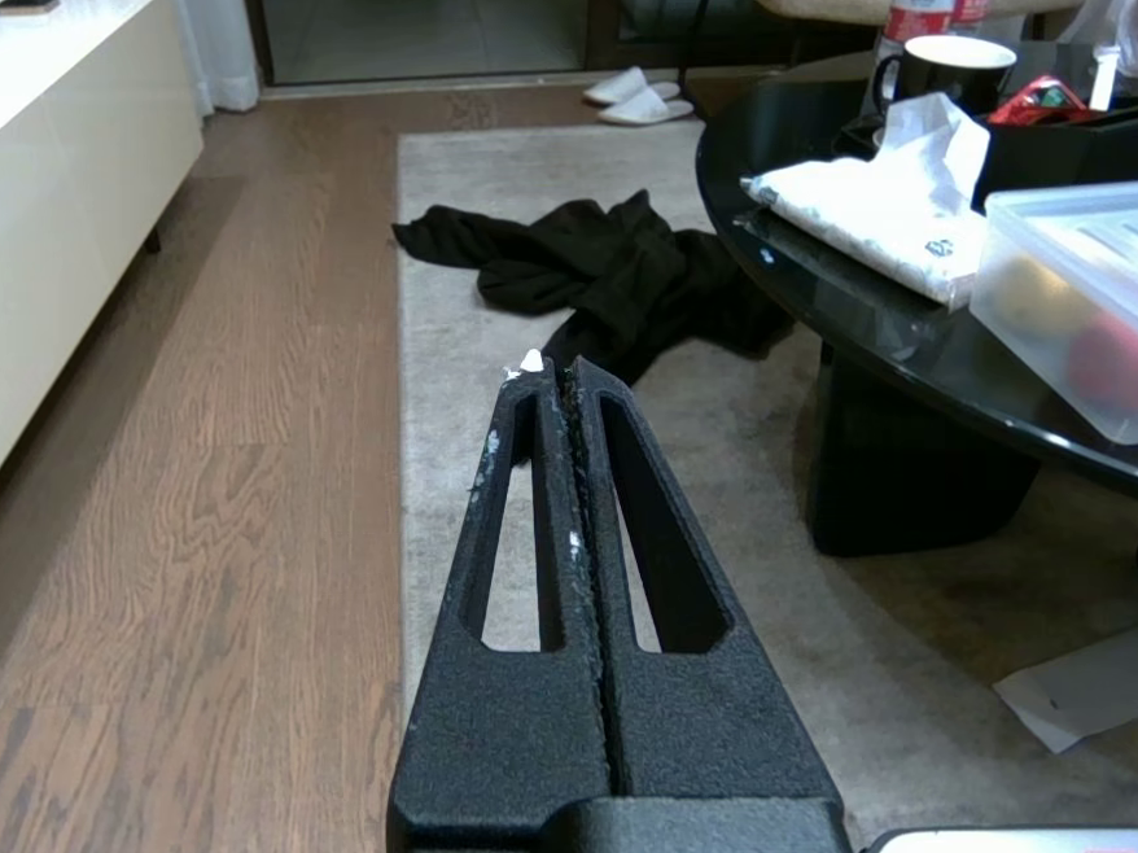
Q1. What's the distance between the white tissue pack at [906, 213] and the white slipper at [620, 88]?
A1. 1.732 m

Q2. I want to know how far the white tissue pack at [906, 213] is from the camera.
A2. 0.637 m

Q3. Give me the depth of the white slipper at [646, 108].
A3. 2.104 m

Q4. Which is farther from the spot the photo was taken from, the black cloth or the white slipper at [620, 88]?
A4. the white slipper

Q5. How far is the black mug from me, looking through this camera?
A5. 0.711 m

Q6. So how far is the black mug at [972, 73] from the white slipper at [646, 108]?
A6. 1.481 m

